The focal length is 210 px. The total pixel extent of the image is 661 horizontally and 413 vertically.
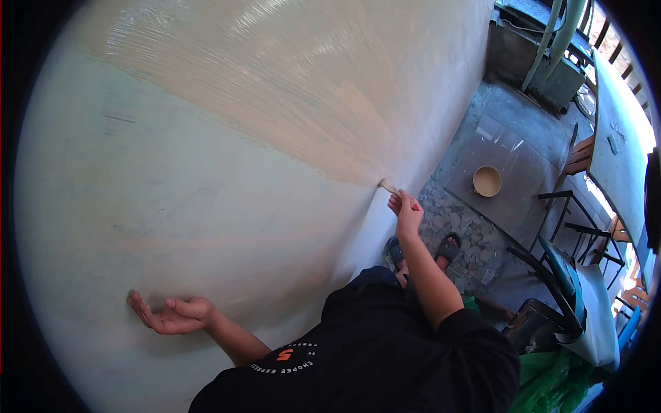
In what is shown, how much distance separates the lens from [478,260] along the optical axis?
112.9cm

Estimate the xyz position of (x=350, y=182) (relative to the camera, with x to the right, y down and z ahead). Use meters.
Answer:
(0.027, -0.041, 0.467)

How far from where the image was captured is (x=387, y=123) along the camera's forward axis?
1.435 ft

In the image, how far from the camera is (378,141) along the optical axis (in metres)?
0.46

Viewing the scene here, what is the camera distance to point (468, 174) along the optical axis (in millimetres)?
1192

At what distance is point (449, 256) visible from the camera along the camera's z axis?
115.7cm

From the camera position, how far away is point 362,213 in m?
0.66

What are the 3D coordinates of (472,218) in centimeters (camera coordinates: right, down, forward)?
(86.3, 11.2, 116.7)

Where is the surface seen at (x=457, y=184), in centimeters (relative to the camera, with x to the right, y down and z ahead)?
(76.6, -10.5, 121.1)

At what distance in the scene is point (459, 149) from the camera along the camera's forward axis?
122.0cm

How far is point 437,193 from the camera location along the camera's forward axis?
1278 millimetres

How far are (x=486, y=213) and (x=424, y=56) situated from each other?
1.14 meters

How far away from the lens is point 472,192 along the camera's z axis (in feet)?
3.82

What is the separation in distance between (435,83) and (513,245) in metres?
1.18

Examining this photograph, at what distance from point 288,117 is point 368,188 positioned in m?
0.38
